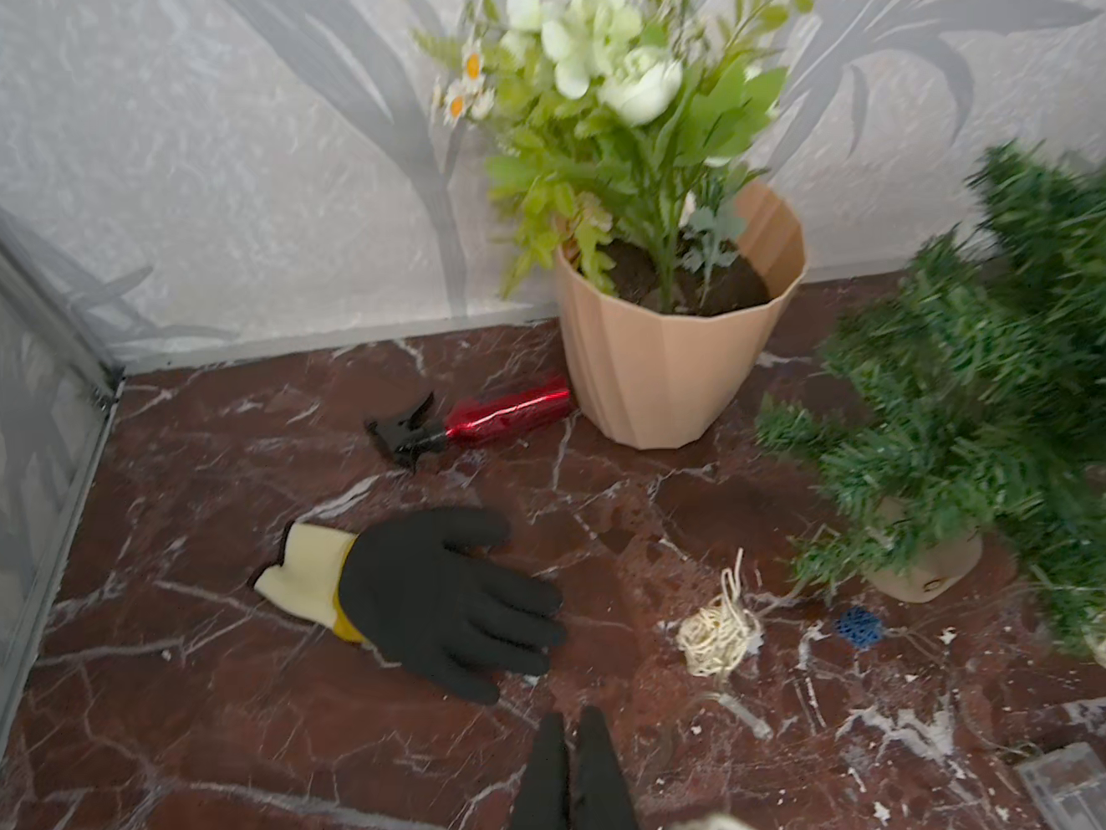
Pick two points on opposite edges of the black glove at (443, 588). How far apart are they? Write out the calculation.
Actual size ≈ 23.1 cm
Edge pixels: (308, 522), (559, 645)
Size in pixels = √((559 − 308)² + (645 − 522)²) = 280 px
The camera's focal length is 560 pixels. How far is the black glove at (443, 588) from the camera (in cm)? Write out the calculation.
Depth = focal length × actual size / size in pixels = 560 × 23.1 / 280 = 46.2 cm
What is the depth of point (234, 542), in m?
0.481
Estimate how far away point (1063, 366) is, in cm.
27.5
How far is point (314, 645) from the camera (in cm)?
43.3
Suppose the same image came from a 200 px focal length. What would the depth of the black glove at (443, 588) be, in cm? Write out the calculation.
Depth = focal length × actual size / size in pixels = 200 × 23.1 / 280 = 16.5 cm
